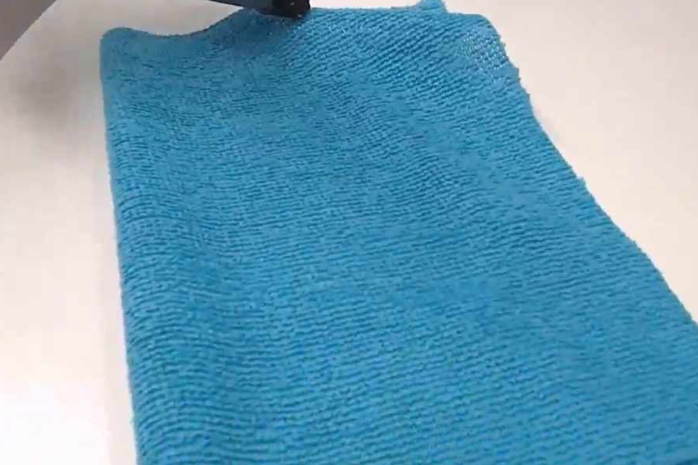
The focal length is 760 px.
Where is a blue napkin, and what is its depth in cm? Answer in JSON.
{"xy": [372, 276], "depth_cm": 20.8}
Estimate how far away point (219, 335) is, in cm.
18.8
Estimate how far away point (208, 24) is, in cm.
32.6
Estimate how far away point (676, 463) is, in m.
0.168
